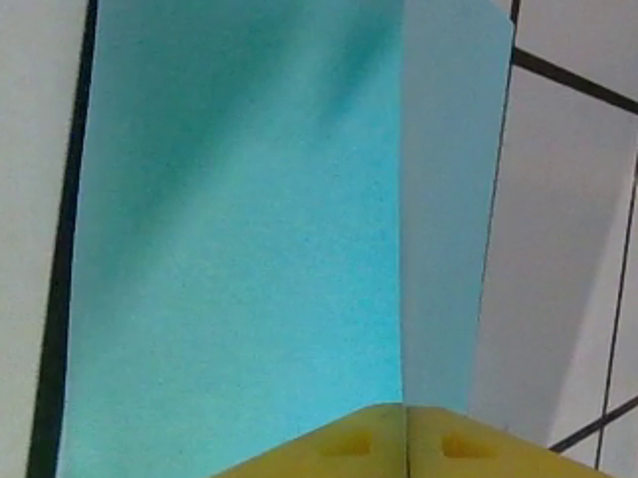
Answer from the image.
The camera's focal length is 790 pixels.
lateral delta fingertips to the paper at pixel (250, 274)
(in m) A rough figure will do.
0.02m to the left
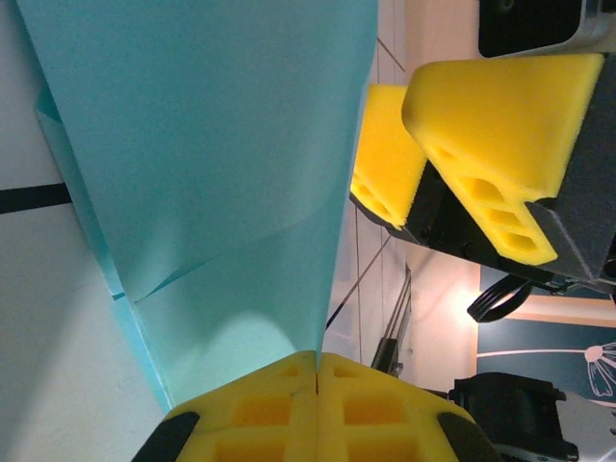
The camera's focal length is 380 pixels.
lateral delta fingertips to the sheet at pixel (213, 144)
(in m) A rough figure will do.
0.03m to the left
